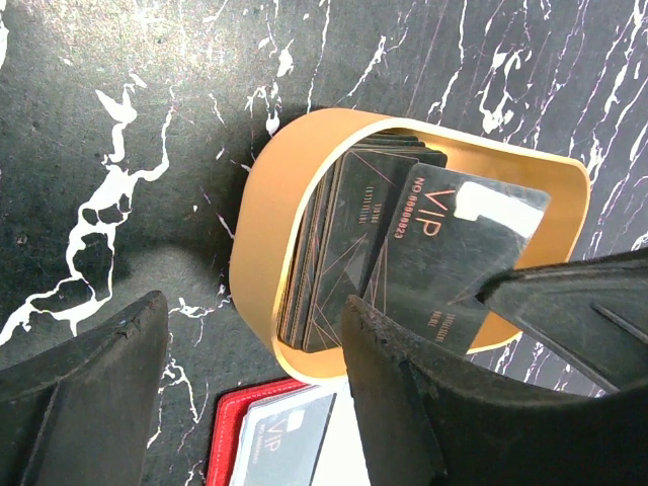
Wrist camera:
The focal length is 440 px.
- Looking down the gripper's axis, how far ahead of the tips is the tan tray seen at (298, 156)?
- approximately 0.029 m
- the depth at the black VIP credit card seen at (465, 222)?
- approximately 0.168 m
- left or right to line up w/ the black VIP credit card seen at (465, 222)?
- right
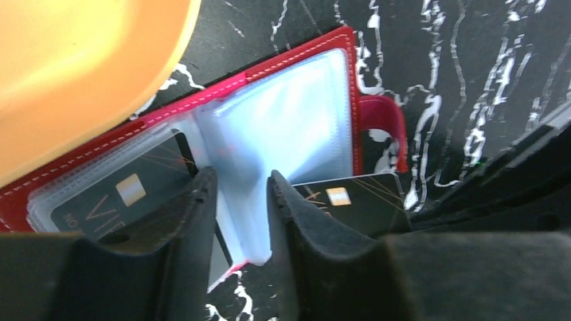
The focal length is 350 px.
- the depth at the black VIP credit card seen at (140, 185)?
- approximately 0.127 m
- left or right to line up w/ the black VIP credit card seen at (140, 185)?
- left
